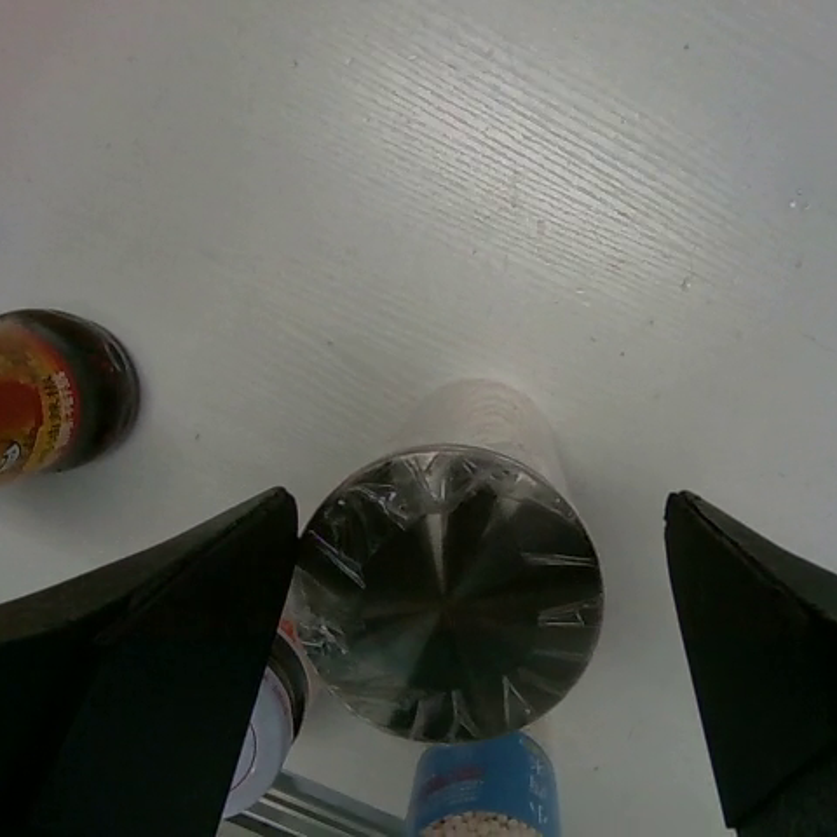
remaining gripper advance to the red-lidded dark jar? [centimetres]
It's 7.4 cm.
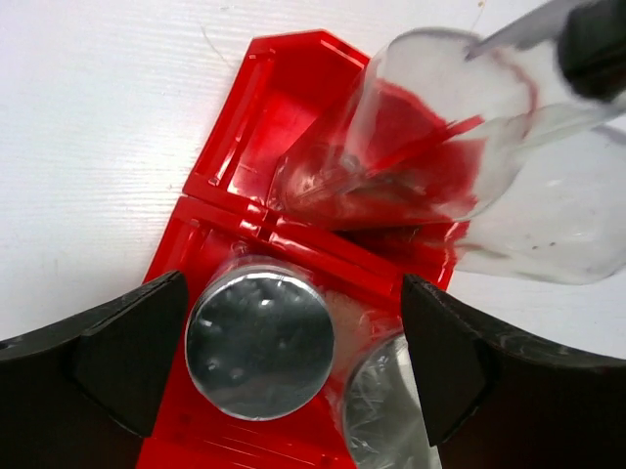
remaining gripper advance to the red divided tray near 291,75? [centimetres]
It's 16.6 cm.
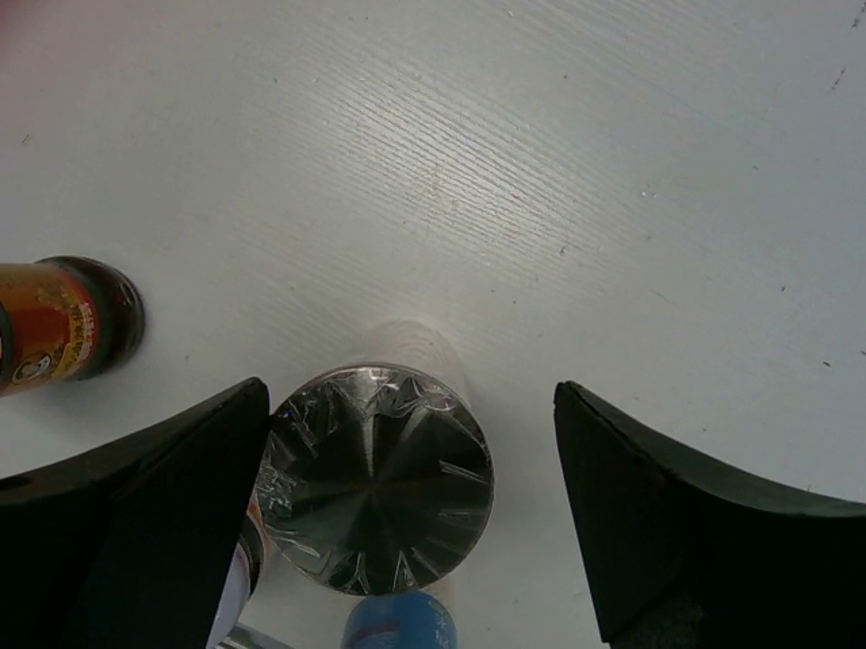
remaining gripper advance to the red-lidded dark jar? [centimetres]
It's 7.4 cm.
